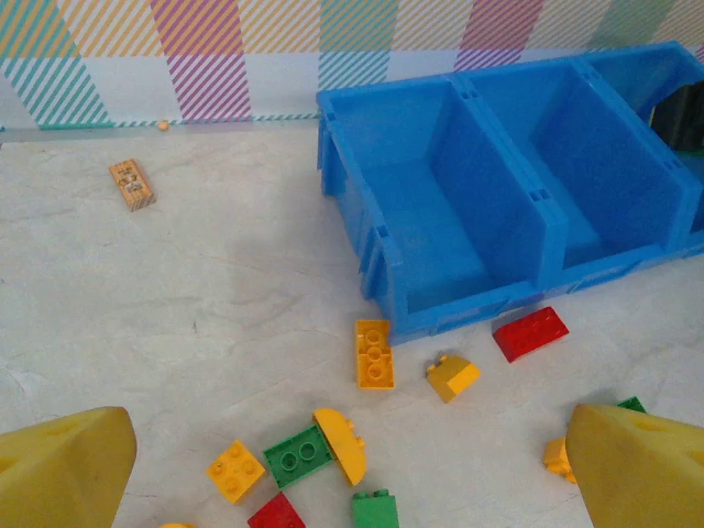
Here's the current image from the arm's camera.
Which piece, left or right, would the green brick seen at (297,455) land in if the picture were sliced top to bottom at a point between the small tan block seen at (131,184) and the green brick seen at (297,455)?
A) left B) right
B)

Which direction, right or left in the image, do you nudge the green brick seen at (297,455) to move it farther from the small tan block seen at (131,184)?
A) left B) right
B)

Which half of the picture would contain the part of the bin seen at (462,314), left or right, after a flip that keeps the top and bottom edges where they are?
A) left B) right
A)

Measured horizontally, which is nearer the right border of the photo: the yellow brick seen at (374,354) or the red brick seen at (530,333)?
A) the yellow brick B) the red brick
B)

